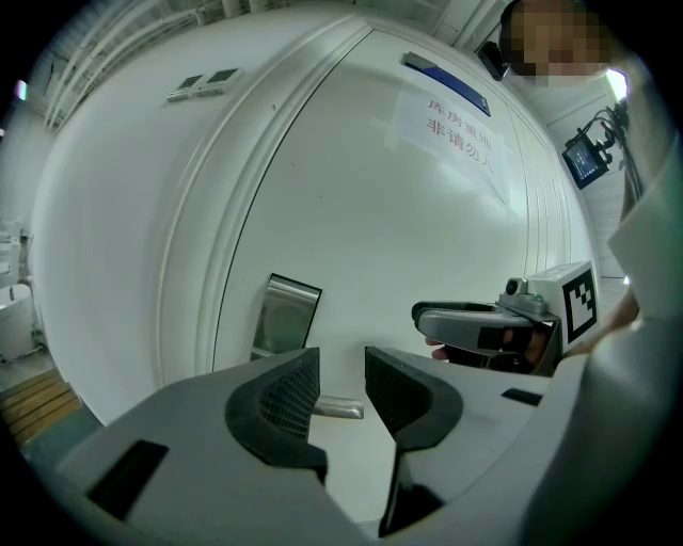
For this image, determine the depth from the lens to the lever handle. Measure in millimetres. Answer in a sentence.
The lever handle lies at roughly 159 mm from the camera.
